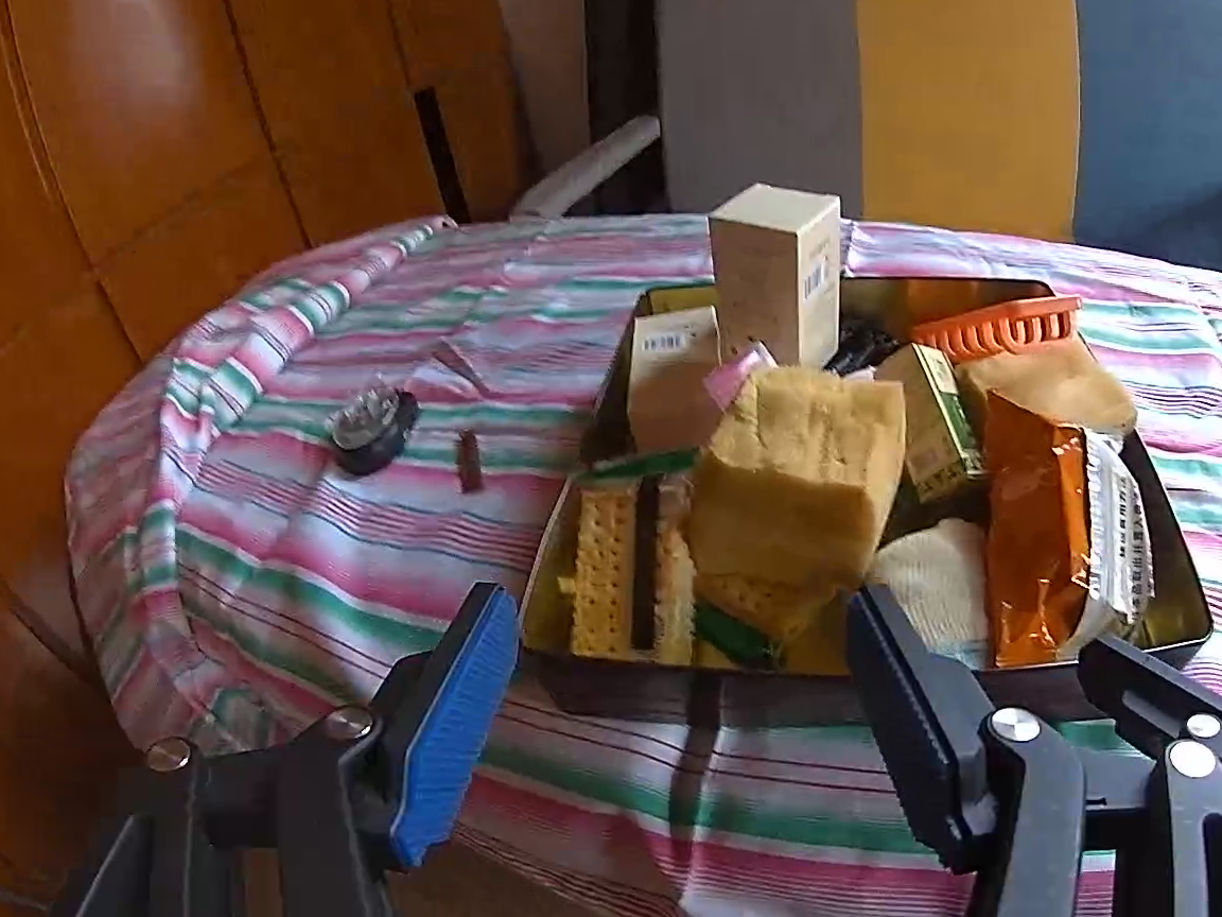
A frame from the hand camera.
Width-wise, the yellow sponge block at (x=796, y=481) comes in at 7.1 cm.
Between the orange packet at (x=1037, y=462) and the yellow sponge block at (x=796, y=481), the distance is 9.4 cm.
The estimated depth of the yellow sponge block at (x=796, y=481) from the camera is 22.2 cm.
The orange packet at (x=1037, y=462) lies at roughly 21.8 cm from the camera.
